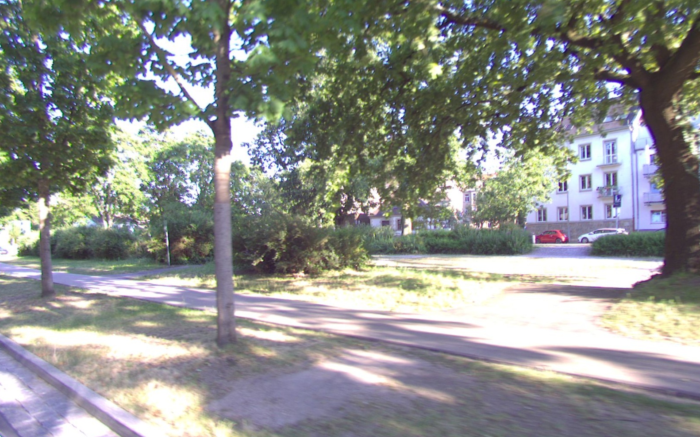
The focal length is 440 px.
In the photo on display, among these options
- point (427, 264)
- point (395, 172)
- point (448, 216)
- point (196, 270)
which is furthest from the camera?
point (448, 216)

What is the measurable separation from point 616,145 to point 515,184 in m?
19.9

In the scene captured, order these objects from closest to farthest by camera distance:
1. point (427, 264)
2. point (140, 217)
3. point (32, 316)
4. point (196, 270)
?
point (32, 316), point (196, 270), point (427, 264), point (140, 217)

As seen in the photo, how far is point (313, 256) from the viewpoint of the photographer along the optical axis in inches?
468

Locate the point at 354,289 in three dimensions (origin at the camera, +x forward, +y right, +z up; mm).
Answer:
(9875, 116, -1552)

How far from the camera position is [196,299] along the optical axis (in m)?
10.0

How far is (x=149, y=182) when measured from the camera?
251ft

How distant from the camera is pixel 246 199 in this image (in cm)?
7415

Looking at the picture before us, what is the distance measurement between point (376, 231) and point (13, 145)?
30887 millimetres

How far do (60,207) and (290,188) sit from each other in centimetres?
5335

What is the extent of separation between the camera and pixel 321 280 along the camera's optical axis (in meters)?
11.5

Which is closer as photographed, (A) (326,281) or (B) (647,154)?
(A) (326,281)

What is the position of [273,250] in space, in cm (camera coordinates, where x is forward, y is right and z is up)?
(1239, -213, -88)

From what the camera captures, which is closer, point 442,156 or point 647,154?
point 442,156

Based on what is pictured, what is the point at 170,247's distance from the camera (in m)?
20.1

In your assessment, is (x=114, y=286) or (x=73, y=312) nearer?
(x=73, y=312)

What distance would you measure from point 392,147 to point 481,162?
2.75 m

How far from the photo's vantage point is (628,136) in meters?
45.2

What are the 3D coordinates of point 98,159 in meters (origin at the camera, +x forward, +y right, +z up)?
(11.45, -6.39, 1.47)

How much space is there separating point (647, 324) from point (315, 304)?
5578mm

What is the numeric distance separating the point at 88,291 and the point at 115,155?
3.85 m

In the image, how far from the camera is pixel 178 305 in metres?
9.13

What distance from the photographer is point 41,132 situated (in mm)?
10201
